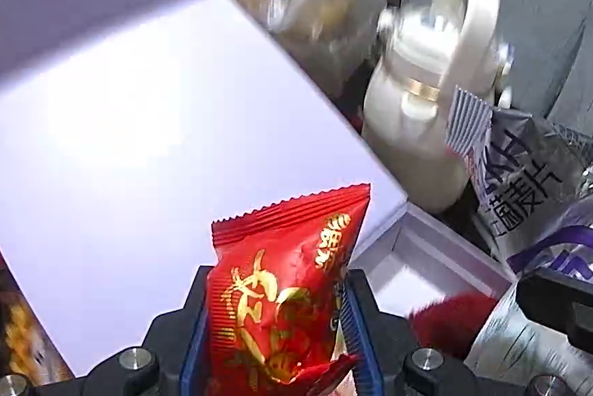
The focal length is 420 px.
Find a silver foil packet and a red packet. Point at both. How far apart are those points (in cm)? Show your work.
Silver foil packet: at (564, 205), depth ≈ 10.1 cm
Red packet: at (276, 280), depth ≈ 9.3 cm
Gap across the image ≈ 8.5 cm
Depth gap = 10.1 - 9.3 = 0.8 cm
Distance = sqrt(gap across the image^2 + depth gap^2) = sqrt(8.5^2 + 0.8^2) = 8.5 cm
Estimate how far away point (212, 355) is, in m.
0.09
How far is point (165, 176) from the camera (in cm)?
22.9
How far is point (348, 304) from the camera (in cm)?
10.1
